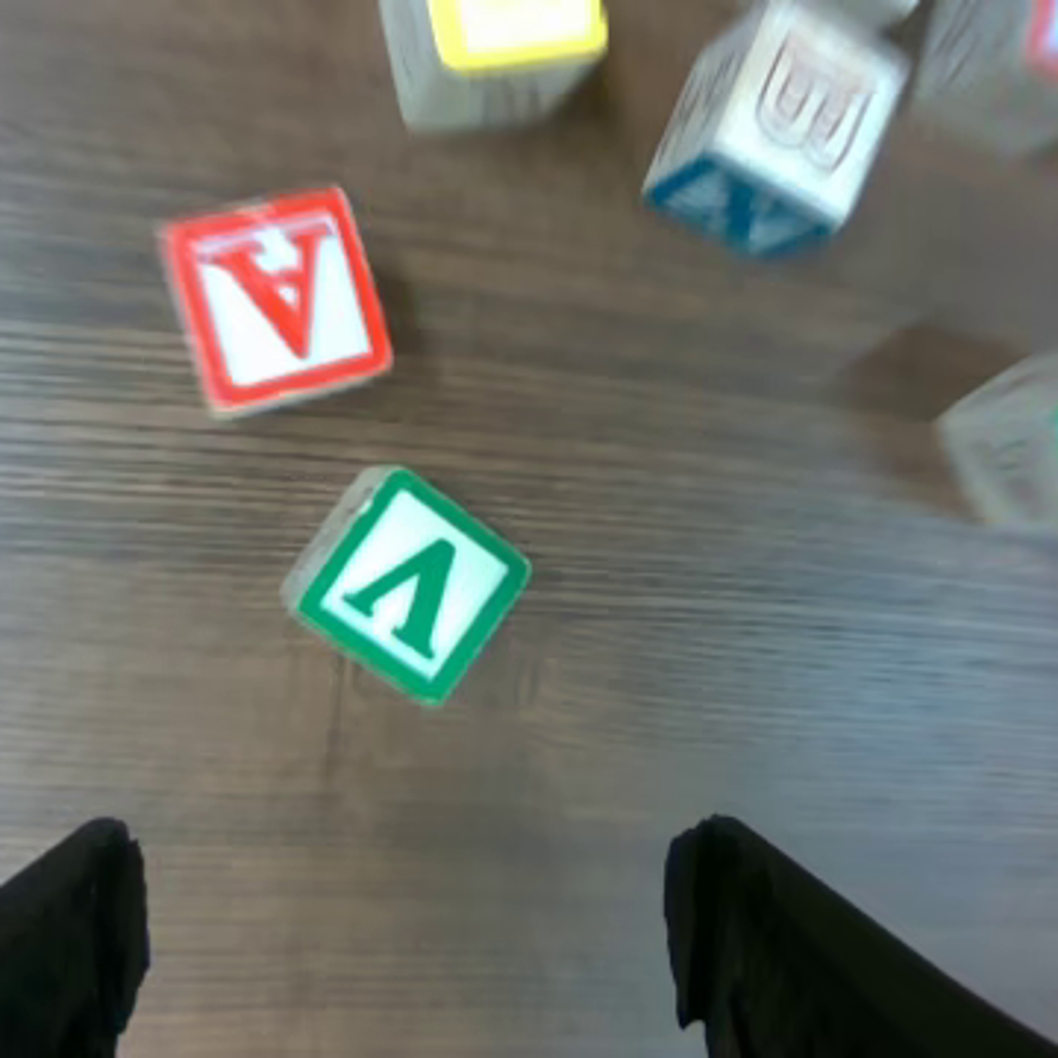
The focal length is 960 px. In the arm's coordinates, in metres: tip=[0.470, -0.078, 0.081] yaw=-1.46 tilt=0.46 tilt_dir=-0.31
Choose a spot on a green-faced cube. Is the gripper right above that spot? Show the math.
Green-faced cube: pixel (404, 586)
Where the gripper would land: (323, 688)
Offset right in the picture ≈ 0.010 m
Offset up in the picture ≈ 0.022 m
Picture right, in the arm's axes = (cos(yaw), sin(yaw)) = (cos(-1.46), sin(-1.46)) = (0.111, -0.994)
Picture up, in the arm's axes = (-sin(yaw), cos(yaw)) = (0.994, 0.111)
Move = offset right · picture right + offset up · picture up = 0.010 · (0.111, -0.994) + 0.022 · (0.994, 0.111) = (0.023, -0.007) m
New position = tip + move = (0.470, -0.078) + (0.023, -0.007) = (0.493, -0.085) m
Distance to move = √(0.023² + (-0.007)²) = 0.024 m
Lined up (within 0.02 m)? 0.024 ≥ 0.02, so no
